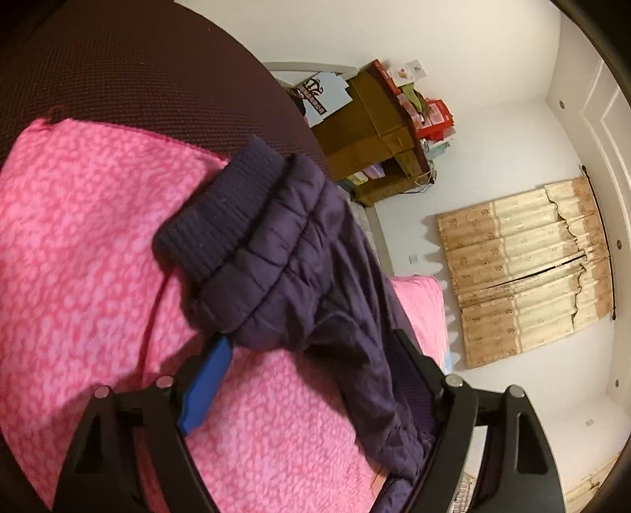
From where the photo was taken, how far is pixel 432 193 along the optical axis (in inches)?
74.04

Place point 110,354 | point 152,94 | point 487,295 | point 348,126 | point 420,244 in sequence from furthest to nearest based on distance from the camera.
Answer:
1. point 420,244
2. point 487,295
3. point 348,126
4. point 152,94
5. point 110,354

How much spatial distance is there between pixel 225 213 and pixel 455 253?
2114 mm

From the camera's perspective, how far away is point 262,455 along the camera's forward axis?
92 millimetres

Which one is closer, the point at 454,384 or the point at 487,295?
the point at 454,384

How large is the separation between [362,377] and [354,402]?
1.08 inches

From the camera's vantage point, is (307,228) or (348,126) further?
(348,126)

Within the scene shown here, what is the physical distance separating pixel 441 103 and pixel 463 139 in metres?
0.533

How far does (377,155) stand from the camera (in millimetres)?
1289

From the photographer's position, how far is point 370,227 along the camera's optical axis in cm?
217.0

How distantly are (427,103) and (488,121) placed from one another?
878mm

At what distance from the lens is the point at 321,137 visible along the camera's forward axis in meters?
1.265

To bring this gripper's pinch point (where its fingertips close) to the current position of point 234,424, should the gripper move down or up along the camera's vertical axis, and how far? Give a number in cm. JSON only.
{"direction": "down", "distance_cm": 3.4}

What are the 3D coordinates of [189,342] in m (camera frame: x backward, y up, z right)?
(-0.090, -0.030, -0.049)

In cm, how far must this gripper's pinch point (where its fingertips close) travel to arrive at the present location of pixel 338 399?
6.7

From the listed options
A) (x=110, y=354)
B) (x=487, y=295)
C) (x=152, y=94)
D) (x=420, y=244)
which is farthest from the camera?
(x=420, y=244)

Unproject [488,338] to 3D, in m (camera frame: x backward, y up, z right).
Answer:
(-1.601, -0.580, 1.580)

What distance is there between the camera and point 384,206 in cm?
213.5

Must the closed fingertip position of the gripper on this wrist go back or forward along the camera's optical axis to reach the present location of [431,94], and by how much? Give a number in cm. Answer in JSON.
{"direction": "forward", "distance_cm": 115.2}

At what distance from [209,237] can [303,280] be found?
0.044 meters

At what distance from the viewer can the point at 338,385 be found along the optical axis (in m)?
0.154

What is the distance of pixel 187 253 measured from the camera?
8.8cm

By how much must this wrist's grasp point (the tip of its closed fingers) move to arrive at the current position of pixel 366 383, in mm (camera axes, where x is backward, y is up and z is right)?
(-4, -34, 37)

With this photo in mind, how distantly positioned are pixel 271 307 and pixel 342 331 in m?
0.041

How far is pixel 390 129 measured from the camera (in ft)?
3.460

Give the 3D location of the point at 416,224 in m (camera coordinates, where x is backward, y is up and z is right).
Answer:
(-1.984, 0.423, 0.989)

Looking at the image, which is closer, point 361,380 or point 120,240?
point 120,240
